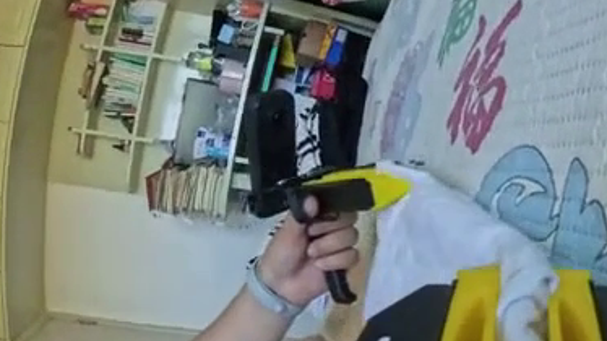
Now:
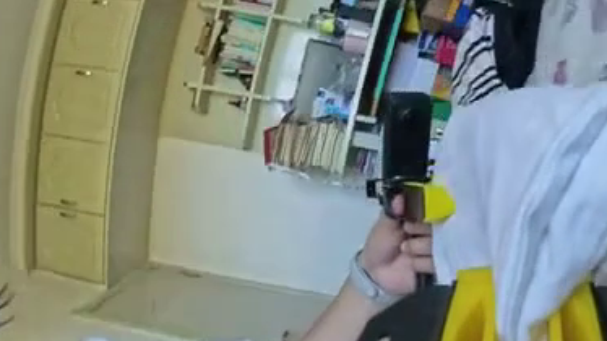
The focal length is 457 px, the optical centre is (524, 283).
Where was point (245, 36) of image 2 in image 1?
[126, 77]
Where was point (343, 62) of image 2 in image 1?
[220, 103]
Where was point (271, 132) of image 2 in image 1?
[154, 178]
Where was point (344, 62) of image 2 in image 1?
[222, 103]
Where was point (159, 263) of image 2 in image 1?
[56, 313]
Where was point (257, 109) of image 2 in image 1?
[140, 151]
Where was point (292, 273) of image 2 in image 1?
[186, 313]
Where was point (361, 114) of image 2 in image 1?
[239, 155]
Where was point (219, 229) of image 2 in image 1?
[111, 274]
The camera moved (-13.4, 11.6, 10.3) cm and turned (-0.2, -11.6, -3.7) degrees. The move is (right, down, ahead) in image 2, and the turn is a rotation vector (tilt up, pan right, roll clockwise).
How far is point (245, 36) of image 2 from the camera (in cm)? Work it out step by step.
In image 1: (126, 77)
Lens distortion: too large to triangulate
Depth ≈ 196.7 cm
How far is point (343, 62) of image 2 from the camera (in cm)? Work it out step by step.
In image 1: (220, 103)
Lens distortion: too large to triangulate
Depth ≈ 200.2 cm
